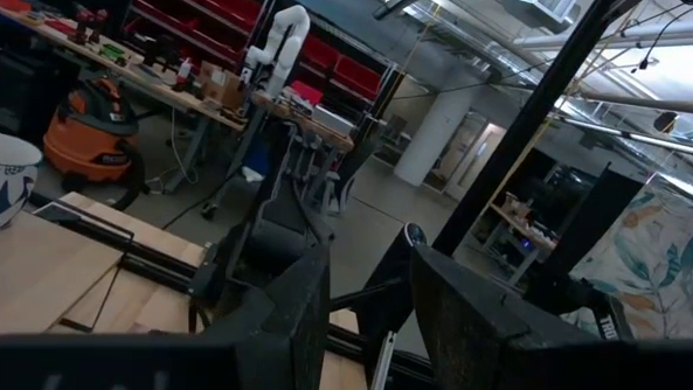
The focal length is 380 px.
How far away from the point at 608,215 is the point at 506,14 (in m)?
3.01

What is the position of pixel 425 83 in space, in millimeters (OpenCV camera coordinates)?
(1128, -1588, 5412)

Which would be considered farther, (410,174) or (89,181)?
(410,174)

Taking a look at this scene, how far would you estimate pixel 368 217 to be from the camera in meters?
4.72

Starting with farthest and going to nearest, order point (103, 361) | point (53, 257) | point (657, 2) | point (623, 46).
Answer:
1. point (623, 46)
2. point (657, 2)
3. point (53, 257)
4. point (103, 361)

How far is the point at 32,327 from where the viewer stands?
38.9 centimetres

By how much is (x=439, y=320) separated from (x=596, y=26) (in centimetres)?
77.7

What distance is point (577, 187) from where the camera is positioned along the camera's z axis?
5.04 meters

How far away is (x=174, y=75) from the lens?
2.94 meters

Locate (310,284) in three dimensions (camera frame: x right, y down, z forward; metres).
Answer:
(-0.008, 0.019, 0.079)

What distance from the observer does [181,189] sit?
2.92 meters

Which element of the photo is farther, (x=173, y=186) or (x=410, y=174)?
(x=410, y=174)

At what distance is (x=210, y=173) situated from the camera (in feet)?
11.28

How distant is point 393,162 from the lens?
5.71 metres

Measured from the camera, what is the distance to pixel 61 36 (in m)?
2.41

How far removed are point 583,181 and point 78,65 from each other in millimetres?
5601

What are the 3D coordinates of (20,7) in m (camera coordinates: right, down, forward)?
(-2.161, -1.243, 2.460)

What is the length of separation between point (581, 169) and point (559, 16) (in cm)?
255.3

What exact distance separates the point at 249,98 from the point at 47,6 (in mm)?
1719

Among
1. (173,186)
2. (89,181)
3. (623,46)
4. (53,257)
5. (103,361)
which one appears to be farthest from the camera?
(623,46)

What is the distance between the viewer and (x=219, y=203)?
282.8 cm

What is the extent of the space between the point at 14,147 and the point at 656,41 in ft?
15.07

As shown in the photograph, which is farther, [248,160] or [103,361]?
[248,160]
